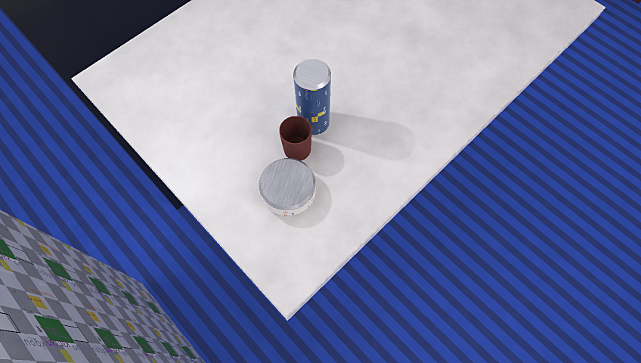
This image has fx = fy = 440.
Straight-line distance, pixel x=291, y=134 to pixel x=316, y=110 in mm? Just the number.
75

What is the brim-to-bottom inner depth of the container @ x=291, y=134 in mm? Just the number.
58

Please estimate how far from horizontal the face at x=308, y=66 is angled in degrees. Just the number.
0

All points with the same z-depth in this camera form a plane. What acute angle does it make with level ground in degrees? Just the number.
24

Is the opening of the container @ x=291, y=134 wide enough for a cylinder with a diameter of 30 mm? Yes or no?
Yes.

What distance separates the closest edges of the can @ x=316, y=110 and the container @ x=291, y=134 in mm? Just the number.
5

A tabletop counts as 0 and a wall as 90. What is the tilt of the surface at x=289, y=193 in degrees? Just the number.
0

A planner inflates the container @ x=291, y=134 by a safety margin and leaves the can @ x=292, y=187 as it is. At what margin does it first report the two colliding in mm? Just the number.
9

